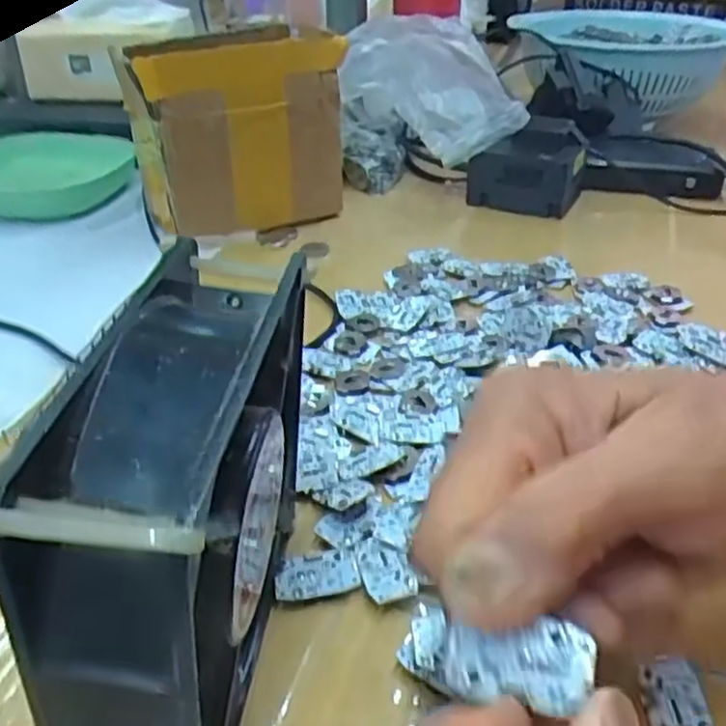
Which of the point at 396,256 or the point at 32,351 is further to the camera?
the point at 396,256

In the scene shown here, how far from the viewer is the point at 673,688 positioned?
221mm

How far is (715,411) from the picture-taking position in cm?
17.1

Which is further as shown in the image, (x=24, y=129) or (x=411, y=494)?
(x=24, y=129)

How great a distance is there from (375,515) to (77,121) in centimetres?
50.6

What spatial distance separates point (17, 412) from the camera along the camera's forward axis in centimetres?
34.8

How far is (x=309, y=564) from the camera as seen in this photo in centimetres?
26.2

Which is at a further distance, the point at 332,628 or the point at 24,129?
the point at 24,129

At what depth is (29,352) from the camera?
390 millimetres

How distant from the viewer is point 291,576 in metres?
0.259

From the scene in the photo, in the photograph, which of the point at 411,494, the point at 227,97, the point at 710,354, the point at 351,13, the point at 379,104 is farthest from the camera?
the point at 351,13

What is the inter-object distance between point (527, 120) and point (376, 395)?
301 mm

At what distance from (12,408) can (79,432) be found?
0.225 m

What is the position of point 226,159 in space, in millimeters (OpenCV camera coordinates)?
(-89, -132, 473)

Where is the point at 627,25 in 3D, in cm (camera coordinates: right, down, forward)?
(27.8, -35.5, 76.6)

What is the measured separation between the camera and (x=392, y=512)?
0.282m

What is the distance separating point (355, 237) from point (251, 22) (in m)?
0.311

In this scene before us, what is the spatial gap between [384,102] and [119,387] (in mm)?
496

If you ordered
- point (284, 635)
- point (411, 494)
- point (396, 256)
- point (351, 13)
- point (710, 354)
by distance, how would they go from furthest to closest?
point (351, 13) → point (396, 256) → point (710, 354) → point (411, 494) → point (284, 635)

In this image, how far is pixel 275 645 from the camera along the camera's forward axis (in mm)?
243

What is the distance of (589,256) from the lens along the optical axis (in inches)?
22.36

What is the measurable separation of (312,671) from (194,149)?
336 mm

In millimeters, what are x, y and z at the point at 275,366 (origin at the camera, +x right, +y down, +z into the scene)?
(-25, 1, 209)
